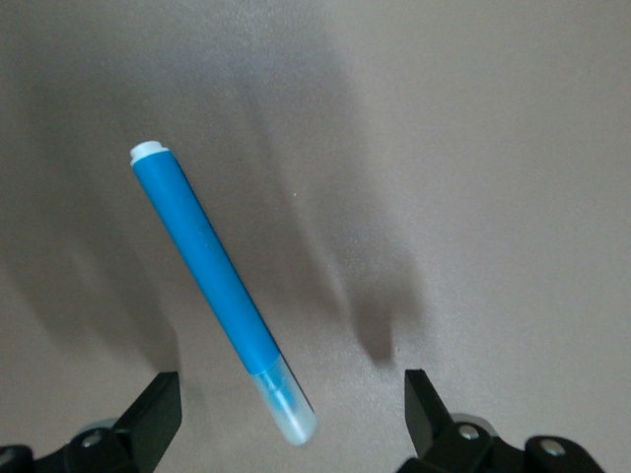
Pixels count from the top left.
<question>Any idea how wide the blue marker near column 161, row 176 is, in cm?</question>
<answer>around 1.5 cm</answer>
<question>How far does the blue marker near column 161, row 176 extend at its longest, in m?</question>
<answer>around 0.134 m</answer>
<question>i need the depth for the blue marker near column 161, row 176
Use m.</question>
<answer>around 0.140 m</answer>
